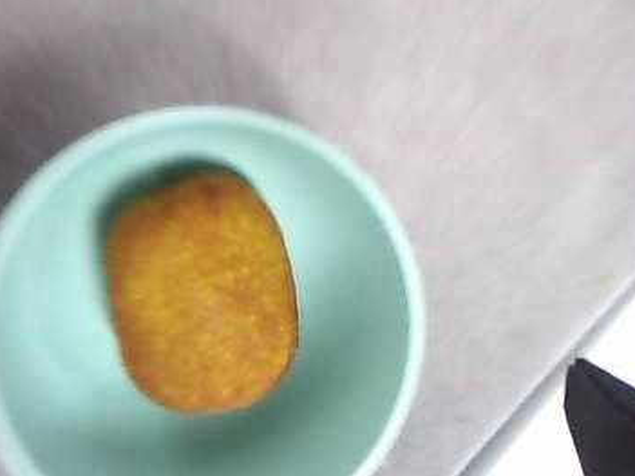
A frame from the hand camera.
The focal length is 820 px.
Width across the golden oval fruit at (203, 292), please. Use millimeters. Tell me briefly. The golden oval fruit at (203, 292) measures 55 mm across.
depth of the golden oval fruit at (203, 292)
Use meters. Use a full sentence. Seen from the camera, the golden oval fruit at (203, 292) lies at a depth of 0.231 m.
